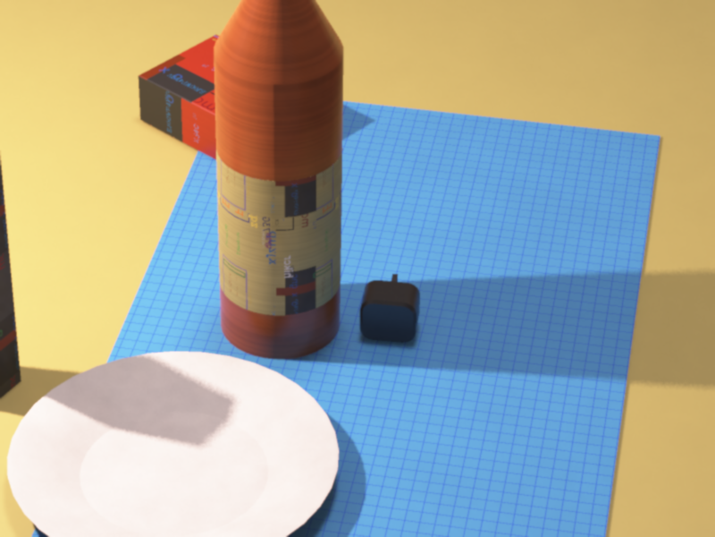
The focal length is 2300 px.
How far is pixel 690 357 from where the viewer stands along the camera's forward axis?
1670 mm

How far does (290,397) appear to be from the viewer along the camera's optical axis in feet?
5.24

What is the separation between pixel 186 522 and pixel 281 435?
10.2 centimetres

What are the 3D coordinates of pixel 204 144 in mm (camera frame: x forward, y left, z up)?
(1866, 124, 101)

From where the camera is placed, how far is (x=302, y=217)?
158.8 cm

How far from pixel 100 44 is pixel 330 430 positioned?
0.58 m

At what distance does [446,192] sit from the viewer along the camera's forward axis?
183.3 cm

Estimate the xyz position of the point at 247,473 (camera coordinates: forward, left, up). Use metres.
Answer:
(1.551, 0.075, -0.138)

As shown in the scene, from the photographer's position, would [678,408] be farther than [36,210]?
No

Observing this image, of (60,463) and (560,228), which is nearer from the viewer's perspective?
(60,463)

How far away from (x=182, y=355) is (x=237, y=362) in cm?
4.0

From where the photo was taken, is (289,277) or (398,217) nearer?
(289,277)

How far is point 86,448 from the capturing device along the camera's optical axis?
5.145ft

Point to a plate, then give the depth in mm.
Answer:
(173,451), 1568 mm

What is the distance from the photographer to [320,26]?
153.1cm

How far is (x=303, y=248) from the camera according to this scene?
5.262 ft

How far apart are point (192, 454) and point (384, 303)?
0.618 feet

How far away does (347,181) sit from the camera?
1.84 m
